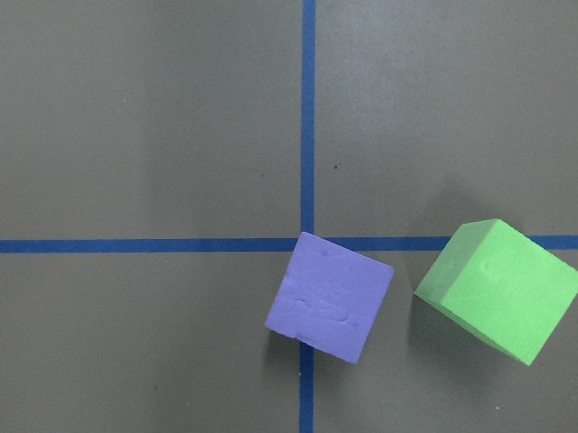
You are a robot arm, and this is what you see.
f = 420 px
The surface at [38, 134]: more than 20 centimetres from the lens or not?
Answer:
Yes.
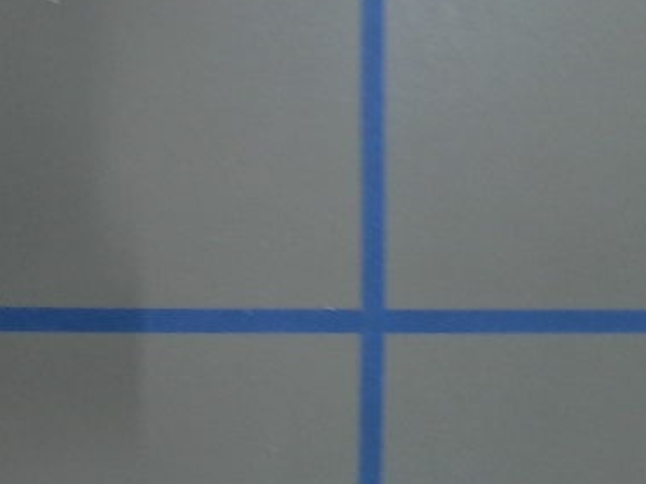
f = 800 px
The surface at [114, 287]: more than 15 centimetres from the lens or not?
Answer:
Yes.
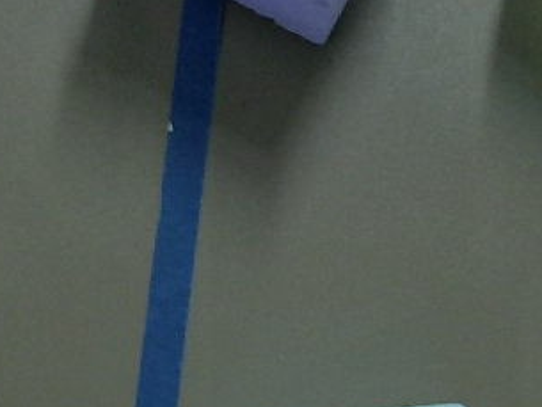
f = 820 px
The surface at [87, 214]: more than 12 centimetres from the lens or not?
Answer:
Yes.
